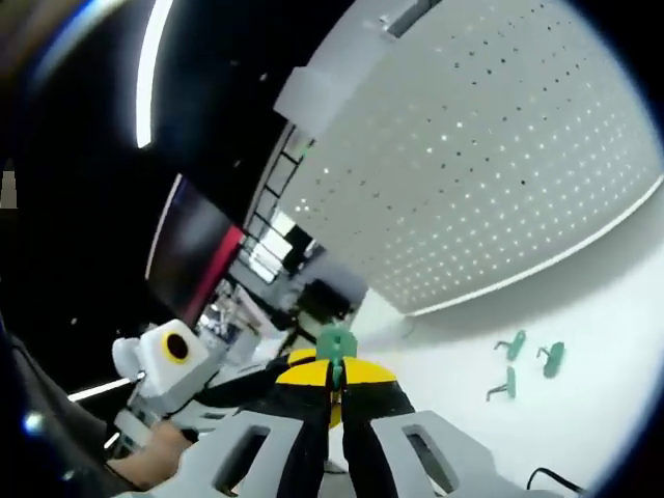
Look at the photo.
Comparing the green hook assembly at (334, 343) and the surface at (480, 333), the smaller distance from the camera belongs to the green hook assembly at (334, 343).
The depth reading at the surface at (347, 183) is thirty-one centimetres.
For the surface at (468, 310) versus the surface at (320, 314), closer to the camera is the surface at (468, 310).
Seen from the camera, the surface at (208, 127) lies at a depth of one hundred ninety centimetres.
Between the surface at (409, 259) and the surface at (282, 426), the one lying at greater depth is the surface at (409, 259).
